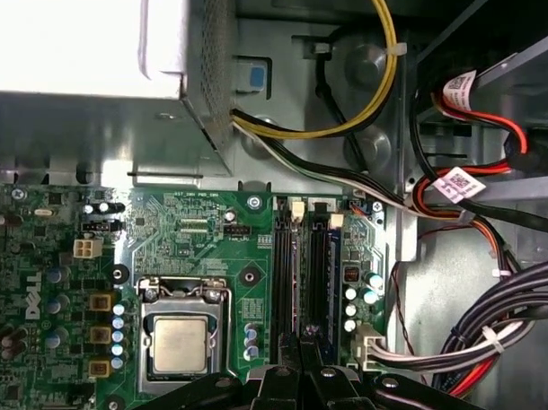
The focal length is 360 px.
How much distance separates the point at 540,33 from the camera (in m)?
0.124

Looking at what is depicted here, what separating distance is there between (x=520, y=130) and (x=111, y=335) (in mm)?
220

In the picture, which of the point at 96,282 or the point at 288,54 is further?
the point at 288,54

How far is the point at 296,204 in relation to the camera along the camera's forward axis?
0.192 metres

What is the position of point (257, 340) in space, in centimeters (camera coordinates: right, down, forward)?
(-1.0, 7.8, 20.4)

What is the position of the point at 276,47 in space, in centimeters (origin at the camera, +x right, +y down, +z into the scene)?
(0.1, -9.8, 22.1)

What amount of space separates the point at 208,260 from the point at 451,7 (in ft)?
0.645

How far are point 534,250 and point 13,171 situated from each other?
28.4cm

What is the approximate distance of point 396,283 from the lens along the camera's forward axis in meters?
0.216

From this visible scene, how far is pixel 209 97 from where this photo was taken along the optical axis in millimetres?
101

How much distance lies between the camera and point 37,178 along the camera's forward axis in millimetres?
207

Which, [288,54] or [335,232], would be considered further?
[288,54]

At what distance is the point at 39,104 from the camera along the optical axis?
71 mm

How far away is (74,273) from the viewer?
0.201 metres

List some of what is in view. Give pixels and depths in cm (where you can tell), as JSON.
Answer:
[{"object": "green motherboard", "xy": [198, 222], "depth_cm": 20.6}, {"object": "processor", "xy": [181, 343], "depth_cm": 19.8}, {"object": "yellow cable", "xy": [389, 70]}]

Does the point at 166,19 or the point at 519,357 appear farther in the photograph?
the point at 519,357

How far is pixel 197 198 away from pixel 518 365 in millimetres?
241

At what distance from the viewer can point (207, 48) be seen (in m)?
0.093
